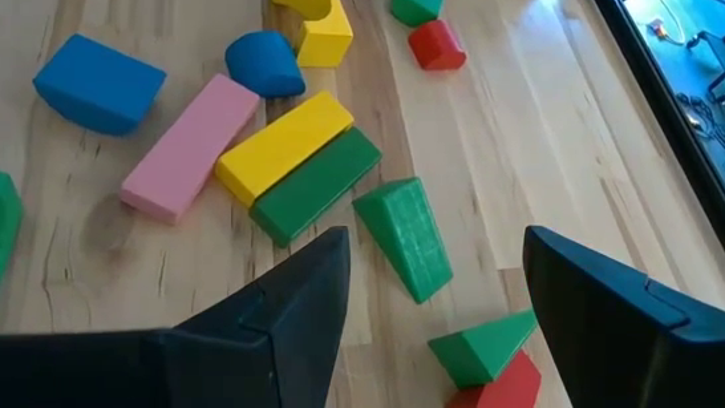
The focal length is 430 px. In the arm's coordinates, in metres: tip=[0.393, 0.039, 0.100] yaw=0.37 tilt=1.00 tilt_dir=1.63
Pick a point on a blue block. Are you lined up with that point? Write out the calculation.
Blue block: pixel (96, 84)
Going straight down, the gripper lands at: (316, 330)
Offset right in the picture ~ -0.111 m
Offset up in the picture ~ 0.081 m
Picture right, in the arm's axes = (cos(yaw), sin(yaw)) = (cos(0.37), sin(0.37)) = (0.932, 0.362)
Picture up, in the arm's axes = (-sin(yaw), cos(yaw)) = (-0.362, 0.932)
Move = offset right * picture right + offset up * picture up = -0.111 * (0.932, 0.362) + 0.081 * (-0.362, 0.932) = (-0.133, 0.035) m
New position = tip + move = (0.393, 0.039) + (-0.133, 0.035) = (0.260, 0.074) m
Length of the move = sqrt((-0.133)**2 + 0.035**2) = 0.138 m
Lined up (within 0.02 m)? 0.138 >= 0.02, so no
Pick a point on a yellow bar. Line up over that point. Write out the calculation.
Yellow bar: pixel (255, 164)
Going straight down, the gripper lands at: (316, 330)
Offset right in the picture ~ -0.042 m
Offset up in the picture ~ 0.068 m
Picture right, in the arm's axes = (cos(yaw), sin(yaw)) = (cos(0.37), sin(0.37)) = (0.932, 0.362)
Picture up, in the arm's axes = (-sin(yaw), cos(yaw)) = (-0.362, 0.932)
Move = offset right * picture right + offset up * picture up = -0.042 * (0.932, 0.362) + 0.068 * (-0.362, 0.932) = (-0.064, 0.048) m
New position = tip + move = (0.393, 0.039) + (-0.064, 0.048) = (0.329, 0.087) m
Length of the move = sqrt((-0.064)**2 + 0.048**2) = 0.080 m
Lined up before the move (within 0.02 m)? 0.080 >= 0.02, so no
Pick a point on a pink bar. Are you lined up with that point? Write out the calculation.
Pink bar: pixel (161, 188)
Going straight down, the gripper lands at: (316, 330)
Offset right in the picture ~ -0.077 m
Offset up in the picture ~ 0.046 m
Picture right, in the arm's axes = (cos(yaw), sin(yaw)) = (cos(0.37), sin(0.37)) = (0.932, 0.362)
Picture up, in the arm's axes = (-sin(yaw), cos(yaw)) = (-0.362, 0.932)
Move = offset right * picture right + offset up * picture up = -0.077 * (0.932, 0.362) + 0.046 * (-0.362, 0.932) = (-0.088, 0.015) m
New position = tip + move = (0.393, 0.039) + (-0.088, 0.015) = (0.305, 0.054) m
Length of the move = sqrt((-0.088)**2 + 0.015**2) = 0.089 m
Lined up (within 0.02 m)? 0.089 >= 0.02, so no
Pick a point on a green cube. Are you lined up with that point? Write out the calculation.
Green cube: pixel (414, 0)
Going straight down, the gripper lands at: (316, 330)
Offset right in the picture ~ 0.041 m
Offset up in the picture ~ 0.230 m
Picture right, in the arm's axes = (cos(yaw), sin(yaw)) = (cos(0.37), sin(0.37)) = (0.932, 0.362)
Picture up, in the arm's axes = (-sin(yaw), cos(yaw)) = (-0.362, 0.932)
Move = offset right * picture right + offset up * picture up = 0.041 * (0.932, 0.362) + 0.230 * (-0.362, 0.932) = (-0.045, 0.229) m
New position = tip + move = (0.393, 0.039) + (-0.045, 0.229) = (0.348, 0.268) m
Length of the move = sqrt((-0.045)**2 + 0.229**2) = 0.233 m
Lined up (within 0.02 m)? 0.233 >= 0.02, so no
